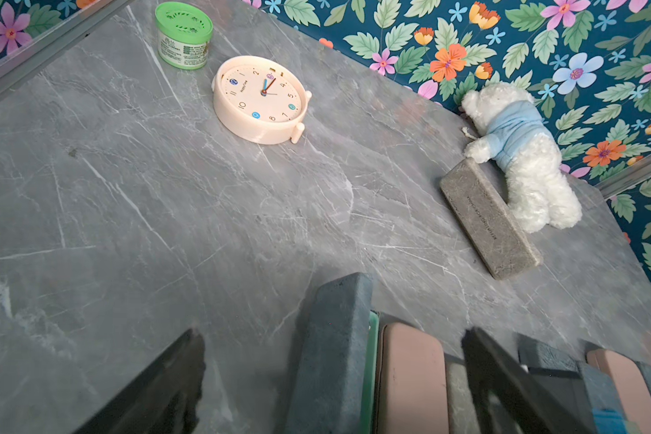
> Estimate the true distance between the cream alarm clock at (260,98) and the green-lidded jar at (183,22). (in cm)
~13.2 centimeters
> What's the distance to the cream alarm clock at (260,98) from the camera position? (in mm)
~401 millimeters
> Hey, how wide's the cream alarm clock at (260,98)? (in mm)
~120 millimeters
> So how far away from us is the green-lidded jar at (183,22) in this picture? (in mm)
~387 millimeters
